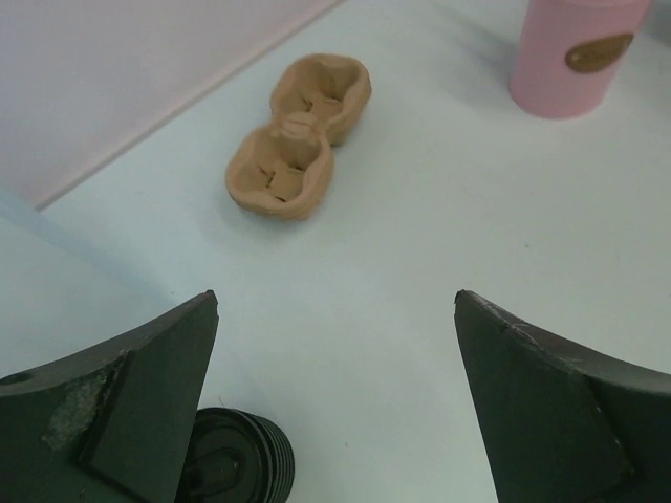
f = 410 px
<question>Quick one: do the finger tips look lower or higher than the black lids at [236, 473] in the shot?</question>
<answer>Higher</answer>
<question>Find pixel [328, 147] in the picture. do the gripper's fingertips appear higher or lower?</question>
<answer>Lower</answer>
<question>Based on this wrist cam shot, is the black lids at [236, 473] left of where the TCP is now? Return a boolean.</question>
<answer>True</answer>
